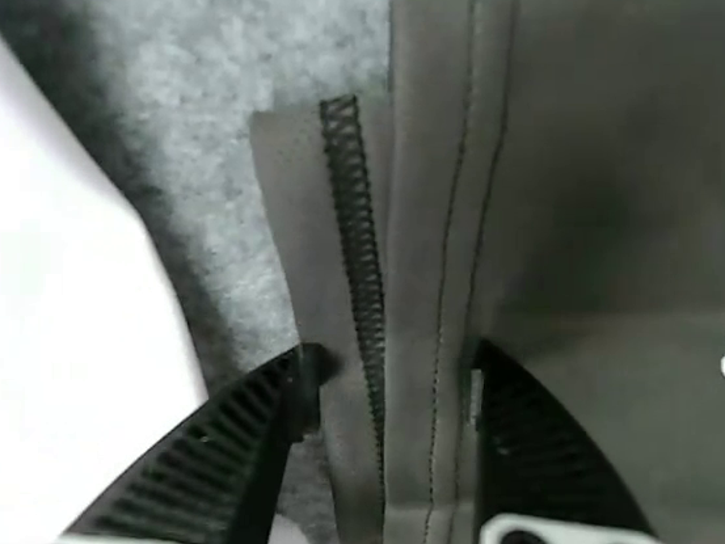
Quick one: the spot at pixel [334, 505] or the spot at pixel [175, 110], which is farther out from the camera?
spot at pixel [334, 505]

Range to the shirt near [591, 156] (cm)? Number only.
10.5

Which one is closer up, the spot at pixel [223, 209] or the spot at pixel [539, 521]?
spot at pixel [539, 521]

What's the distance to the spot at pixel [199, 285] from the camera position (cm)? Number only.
11.8

